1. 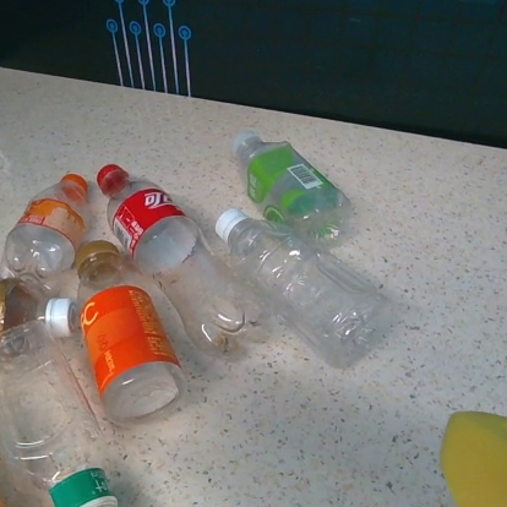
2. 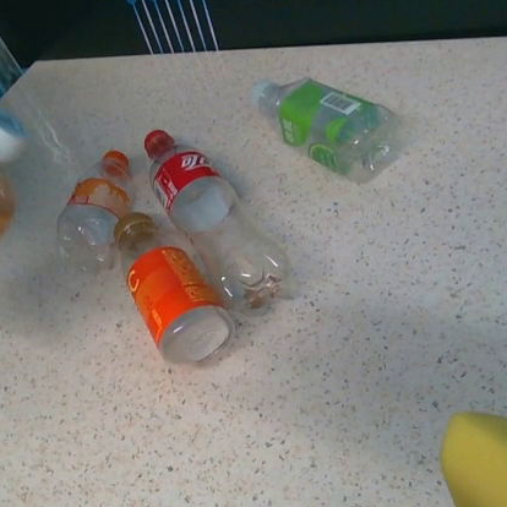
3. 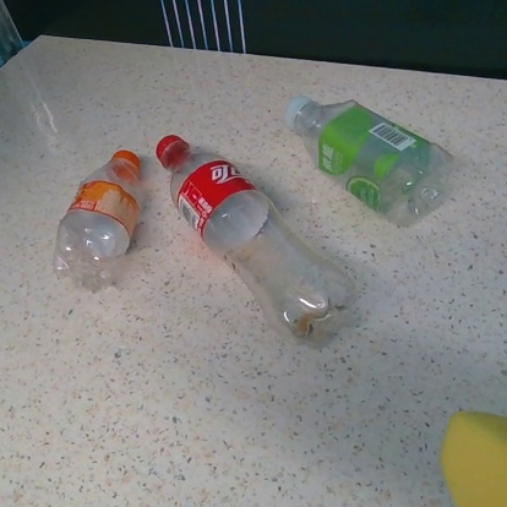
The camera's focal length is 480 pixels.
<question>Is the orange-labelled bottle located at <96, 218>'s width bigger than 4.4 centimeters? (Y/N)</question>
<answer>Y.</answer>
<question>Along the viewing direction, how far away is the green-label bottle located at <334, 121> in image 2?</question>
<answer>41 centimeters.</answer>
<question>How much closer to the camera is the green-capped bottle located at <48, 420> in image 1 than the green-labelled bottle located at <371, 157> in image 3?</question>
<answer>8 centimeters.</answer>
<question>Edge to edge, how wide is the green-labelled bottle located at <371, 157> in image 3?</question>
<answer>6 centimeters.</answer>
